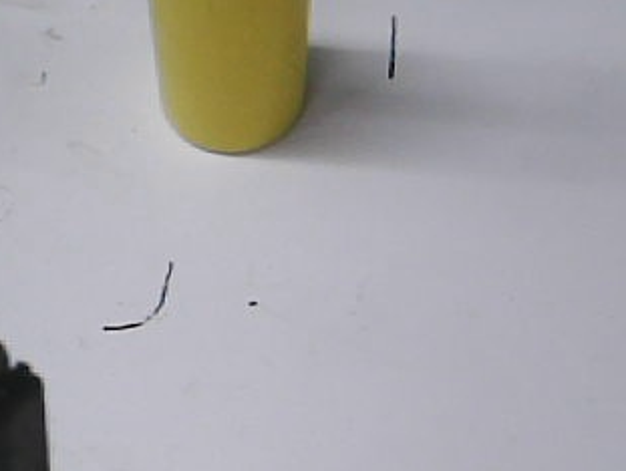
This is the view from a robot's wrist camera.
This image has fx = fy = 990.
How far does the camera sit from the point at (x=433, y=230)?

40.5 centimeters

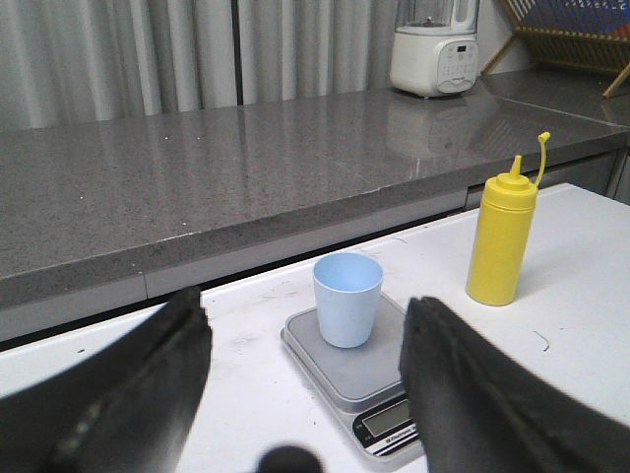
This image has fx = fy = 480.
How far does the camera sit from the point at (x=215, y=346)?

58.3 centimeters

